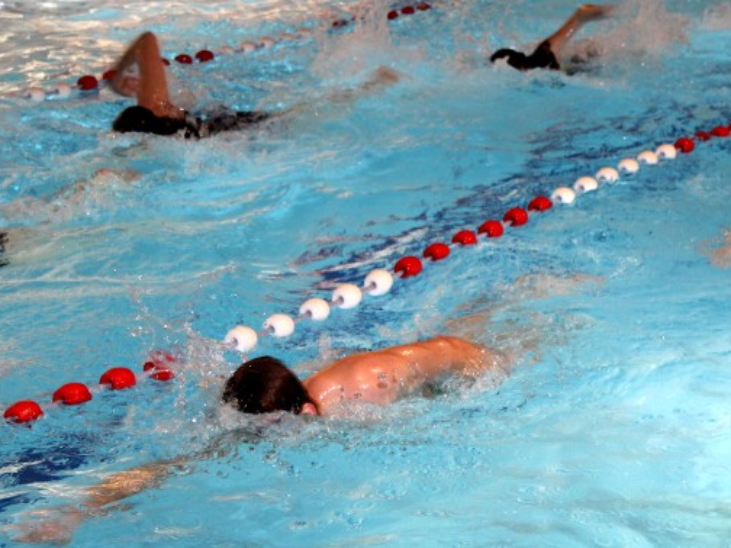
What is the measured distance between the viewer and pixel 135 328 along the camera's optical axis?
8534 mm

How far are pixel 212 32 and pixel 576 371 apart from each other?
37.6 feet

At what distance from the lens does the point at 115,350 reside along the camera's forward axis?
26.9 ft

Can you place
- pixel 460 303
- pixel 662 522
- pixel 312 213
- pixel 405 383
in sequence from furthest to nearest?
1. pixel 312 213
2. pixel 460 303
3. pixel 405 383
4. pixel 662 522

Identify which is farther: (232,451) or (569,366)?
(569,366)

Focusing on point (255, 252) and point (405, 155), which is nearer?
point (255, 252)

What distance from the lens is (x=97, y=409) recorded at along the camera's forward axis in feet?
23.6

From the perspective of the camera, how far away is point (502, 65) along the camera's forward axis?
15274 mm

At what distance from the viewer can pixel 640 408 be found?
23.2 ft

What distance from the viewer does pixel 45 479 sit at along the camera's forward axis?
6.40 meters

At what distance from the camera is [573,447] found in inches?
259

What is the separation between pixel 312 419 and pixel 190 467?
1.23ft

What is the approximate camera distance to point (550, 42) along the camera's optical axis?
50.9 feet

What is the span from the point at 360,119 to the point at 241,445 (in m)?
7.13

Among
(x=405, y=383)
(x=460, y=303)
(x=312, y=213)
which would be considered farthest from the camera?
(x=312, y=213)

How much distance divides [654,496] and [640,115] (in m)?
7.91

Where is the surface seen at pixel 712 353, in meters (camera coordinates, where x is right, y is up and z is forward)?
(1.24, -0.28, 7.82)

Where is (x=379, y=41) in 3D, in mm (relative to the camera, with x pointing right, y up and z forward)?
(100, 1688, 16005)

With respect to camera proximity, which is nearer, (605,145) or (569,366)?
(569,366)

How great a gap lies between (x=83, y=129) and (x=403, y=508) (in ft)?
25.6

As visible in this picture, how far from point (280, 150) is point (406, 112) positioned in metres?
1.40

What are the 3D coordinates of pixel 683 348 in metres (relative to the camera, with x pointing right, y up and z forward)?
(1.14, -0.27, 7.85)

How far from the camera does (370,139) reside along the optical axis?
12842 mm
